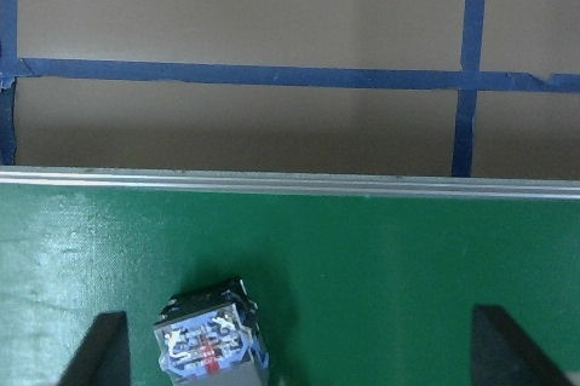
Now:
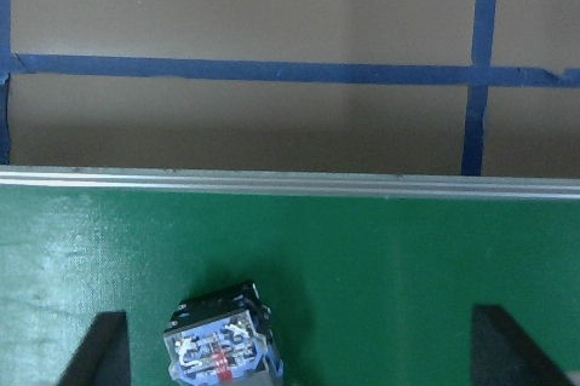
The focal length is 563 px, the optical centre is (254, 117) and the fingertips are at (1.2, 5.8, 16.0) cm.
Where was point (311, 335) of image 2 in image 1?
[296, 330]
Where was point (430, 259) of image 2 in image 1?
[420, 257]
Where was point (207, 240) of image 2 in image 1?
[197, 237]
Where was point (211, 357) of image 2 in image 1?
[199, 349]
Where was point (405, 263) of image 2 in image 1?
[394, 261]
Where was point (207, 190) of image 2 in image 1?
[198, 189]
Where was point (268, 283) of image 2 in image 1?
[256, 279]
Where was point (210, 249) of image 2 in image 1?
[199, 246]
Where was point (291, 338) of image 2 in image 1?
[277, 332]
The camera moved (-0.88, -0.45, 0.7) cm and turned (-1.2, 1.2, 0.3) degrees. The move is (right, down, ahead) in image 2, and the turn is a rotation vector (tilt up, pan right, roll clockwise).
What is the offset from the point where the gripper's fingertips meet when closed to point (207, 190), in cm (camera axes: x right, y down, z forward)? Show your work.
Same point in image 1: (198, 189)
Lens distortion: small
Without the rotation = (198, 189) rotated by (1.2, -1.2, -0.3) degrees = (187, 178)
Parallax in x = 187 − 207 = -20 px
Pixels from centre = 187 − 254 = -67 px
Depth = (focal length × move right − pixels from centre × move ahead) ÷ parallax = (563 × (-0.88) − (-67) × 0.7) ÷ (-20) = (-495.44 − (-46.9)) ÷ (-20) = -448.54 ÷ (-20) = 22.4 cm
Right of the camera = (x − centre x) × depth ÷ focal length = (207 − 254) × 22.4 ÷ 563 = -1.9 cm
Down from the camera = (y − centre y) × depth ÷ focal length = (190 − 117) × 22.4 ÷ 563 = 2.9 cm
Offset = (right, down, depth) − fingertips = (-1.9, 2.9, 22.4) − (1.2, 5.8, 16.0) = (-3.1, -2.9, 6.4) cm
Between the fingers? no
